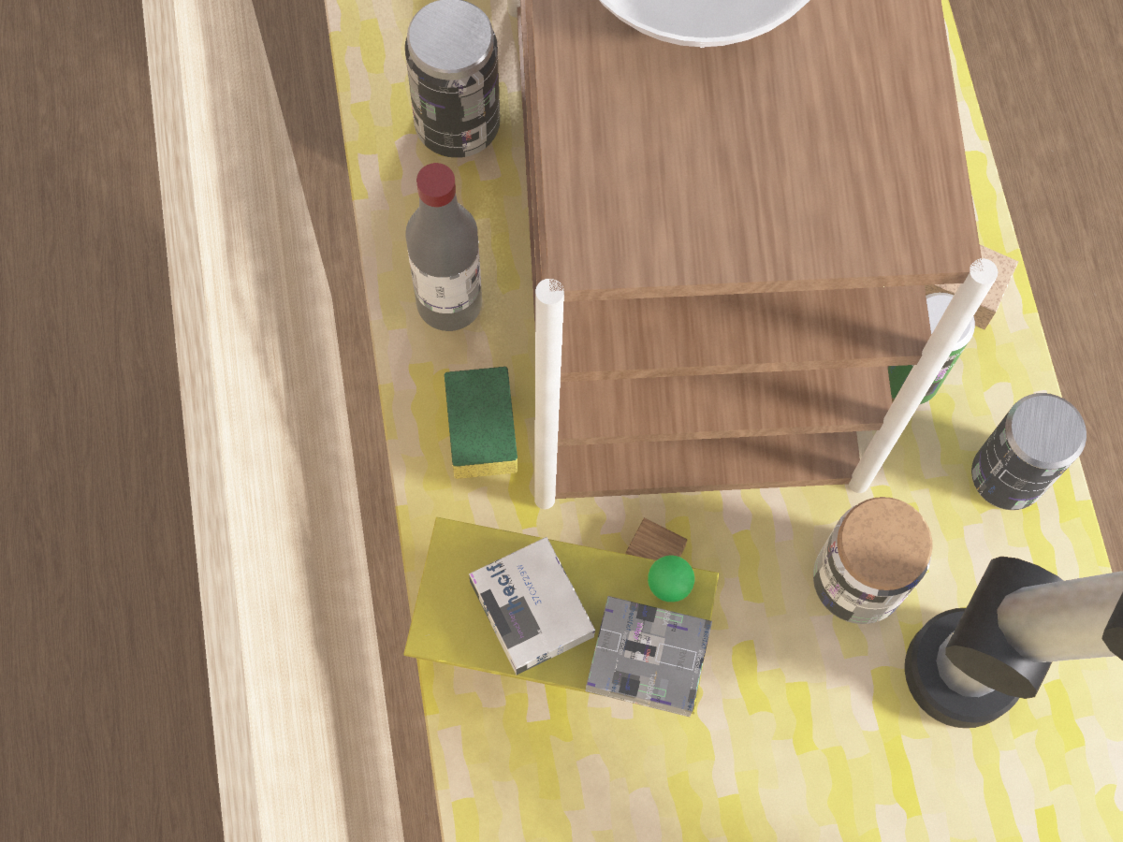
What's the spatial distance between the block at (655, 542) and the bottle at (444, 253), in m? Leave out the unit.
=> 0.30
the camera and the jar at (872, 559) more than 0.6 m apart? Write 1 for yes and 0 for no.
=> 1
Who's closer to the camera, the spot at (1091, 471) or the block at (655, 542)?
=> block at (655, 542)
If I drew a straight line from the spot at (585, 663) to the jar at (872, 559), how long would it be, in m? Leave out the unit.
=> 0.24
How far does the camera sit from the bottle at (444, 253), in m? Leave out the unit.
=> 1.39
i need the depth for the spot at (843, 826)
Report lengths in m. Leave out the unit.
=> 1.39
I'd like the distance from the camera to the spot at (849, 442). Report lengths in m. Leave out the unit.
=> 1.48
